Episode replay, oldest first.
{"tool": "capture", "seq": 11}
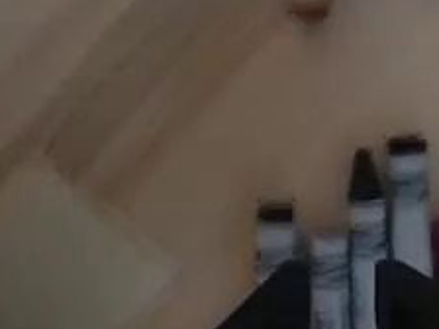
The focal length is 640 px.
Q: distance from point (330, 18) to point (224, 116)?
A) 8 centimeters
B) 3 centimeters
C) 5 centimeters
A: B
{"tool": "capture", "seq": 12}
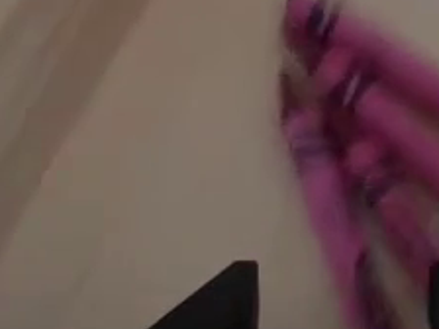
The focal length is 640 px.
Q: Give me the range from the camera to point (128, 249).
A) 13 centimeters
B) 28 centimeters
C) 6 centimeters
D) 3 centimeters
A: A
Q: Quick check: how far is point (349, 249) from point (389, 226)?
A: 1 centimeter.
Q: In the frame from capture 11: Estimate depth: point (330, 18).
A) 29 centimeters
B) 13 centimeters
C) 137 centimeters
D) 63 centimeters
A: B
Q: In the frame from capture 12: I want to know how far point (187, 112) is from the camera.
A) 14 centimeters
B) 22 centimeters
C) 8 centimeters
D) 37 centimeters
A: A
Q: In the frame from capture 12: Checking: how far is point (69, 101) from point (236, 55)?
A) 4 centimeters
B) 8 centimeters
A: A
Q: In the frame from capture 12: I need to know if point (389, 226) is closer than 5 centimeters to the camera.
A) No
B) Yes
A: A
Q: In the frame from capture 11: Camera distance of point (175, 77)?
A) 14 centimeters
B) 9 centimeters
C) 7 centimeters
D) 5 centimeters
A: A
